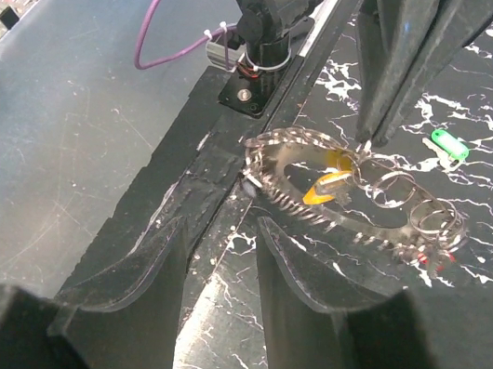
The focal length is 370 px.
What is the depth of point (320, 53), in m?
0.54
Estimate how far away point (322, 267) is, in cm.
9.3
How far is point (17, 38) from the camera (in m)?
0.64
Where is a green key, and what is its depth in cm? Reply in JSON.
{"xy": [459, 151], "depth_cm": 44.7}
